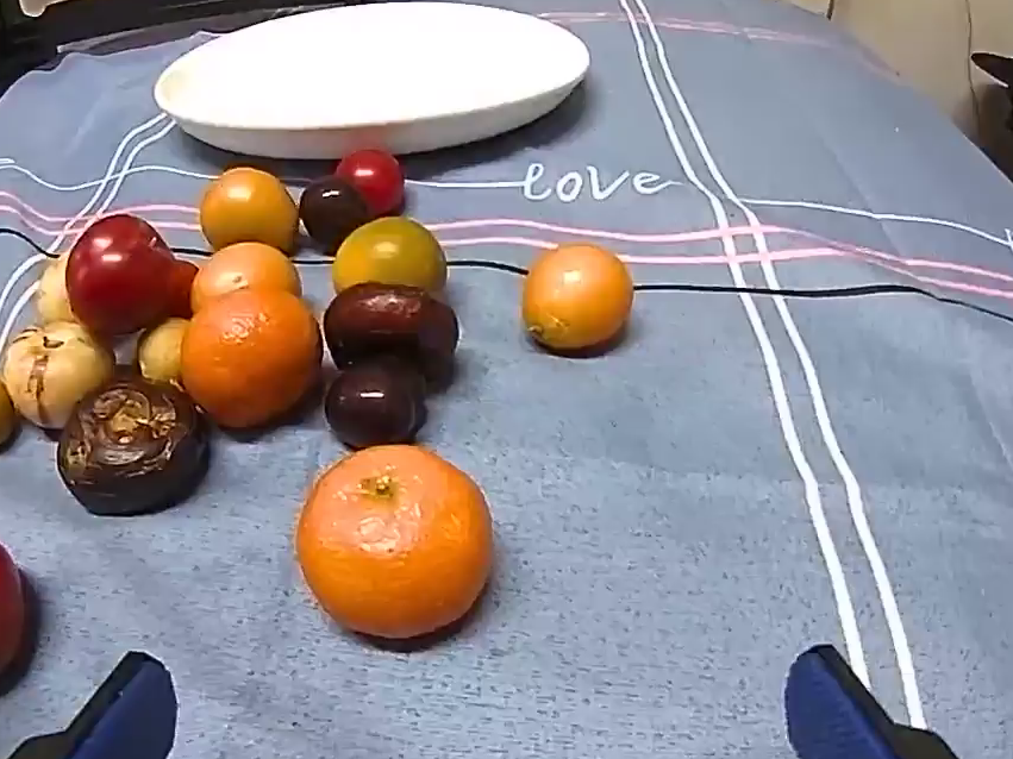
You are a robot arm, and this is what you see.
How wide is the large orange mandarin at (x=391, y=532) from the gripper's point of view?
[A] 1.7in
[B] 0.9in
[C] 0.5in
[A] 1.7in
How far do you reckon the large orange mandarin at (x=391, y=532) is from the white plate at (x=358, y=75)?
[A] 9.4in
[B] 14.9in
[C] 6.0in
[B] 14.9in
which of the white plate and the large orange mandarin at (x=391, y=532) does the camera see from farther away
[A] the white plate
[B] the large orange mandarin
[A] the white plate
